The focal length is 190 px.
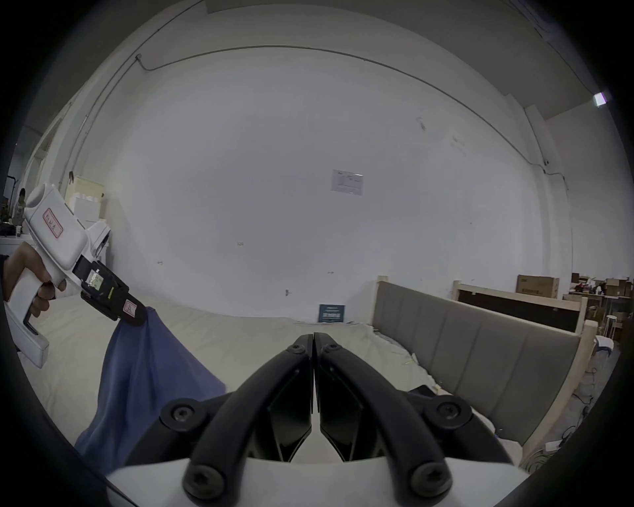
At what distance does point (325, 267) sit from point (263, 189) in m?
0.68

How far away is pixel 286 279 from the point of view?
47.20 inches

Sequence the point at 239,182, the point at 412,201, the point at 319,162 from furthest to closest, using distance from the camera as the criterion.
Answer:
the point at 412,201, the point at 319,162, the point at 239,182

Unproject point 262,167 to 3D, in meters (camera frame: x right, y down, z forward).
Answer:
(-0.384, -0.603, 1.178)

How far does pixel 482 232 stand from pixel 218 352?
234.3 cm

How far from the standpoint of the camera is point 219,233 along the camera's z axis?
1.14 metres

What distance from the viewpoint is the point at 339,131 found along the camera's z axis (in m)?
1.25

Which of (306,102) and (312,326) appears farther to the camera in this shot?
(306,102)

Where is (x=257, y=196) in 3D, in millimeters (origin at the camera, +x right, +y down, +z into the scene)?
(-398, -382, 1176)

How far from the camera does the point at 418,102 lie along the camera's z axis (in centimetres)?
136.6

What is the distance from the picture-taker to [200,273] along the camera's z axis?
1.12 m

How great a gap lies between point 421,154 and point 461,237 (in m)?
0.83

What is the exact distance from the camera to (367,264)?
4.174 ft

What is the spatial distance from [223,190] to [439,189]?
173.7 centimetres

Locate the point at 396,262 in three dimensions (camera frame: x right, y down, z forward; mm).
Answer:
(584, 65, 1303)

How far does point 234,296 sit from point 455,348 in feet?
4.00

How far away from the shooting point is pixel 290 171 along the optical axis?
1205 millimetres

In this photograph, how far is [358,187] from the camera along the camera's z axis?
1.27 metres

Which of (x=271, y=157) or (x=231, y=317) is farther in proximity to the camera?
(x=271, y=157)

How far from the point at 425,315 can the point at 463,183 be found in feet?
5.20

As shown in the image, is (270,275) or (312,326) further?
(270,275)

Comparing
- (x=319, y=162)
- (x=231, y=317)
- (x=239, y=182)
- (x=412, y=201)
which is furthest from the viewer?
(x=412, y=201)

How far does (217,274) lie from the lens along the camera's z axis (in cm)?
113.5
